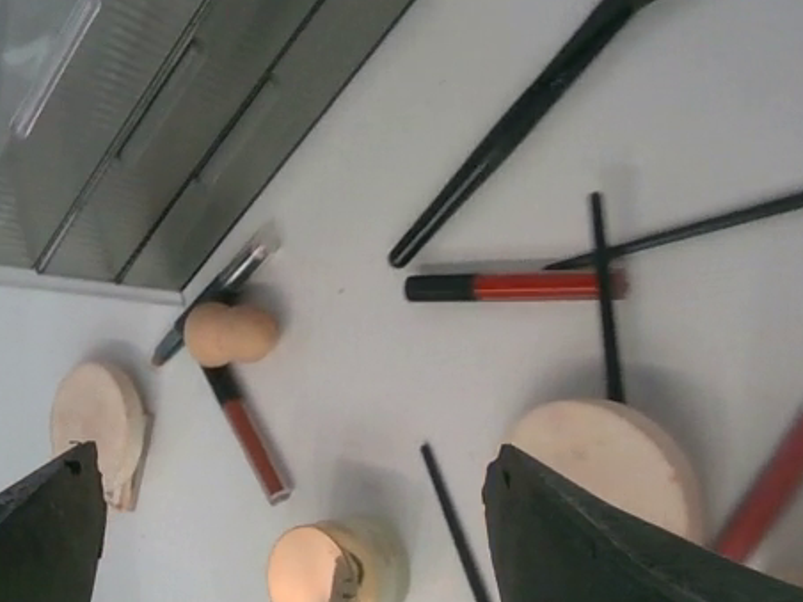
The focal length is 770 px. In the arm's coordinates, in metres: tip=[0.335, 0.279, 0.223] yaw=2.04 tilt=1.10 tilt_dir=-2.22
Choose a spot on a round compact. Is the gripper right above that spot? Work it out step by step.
Round compact: at (587, 437)
Where the gripper would land: (616, 430)
Error right in the image ≈ -0.013 m
Error up in the image ≈ -0.004 m
Image right, in the arm's axes = (cos(yaw), sin(yaw)) = (cos(2.04), sin(2.04)) = (-0.452, 0.892)
Image up, in the arm's axes = (-sin(yaw), cos(yaw)) = (-0.892, -0.452)
Move = error right * image right + error up * image up = -0.013 * (-0.452, 0.892) + (-0.004) * (-0.892, -0.452) = (0.009, -0.010) m
Target = tip + move = (0.335, 0.279) + (0.009, -0.010) = (0.344, 0.269) m
Length of the move = sqrt(0.009^2 + (-0.010)^2) = 0.013 m
Lined up (within 0.02 m)? 0.013 < 0.02, so yes
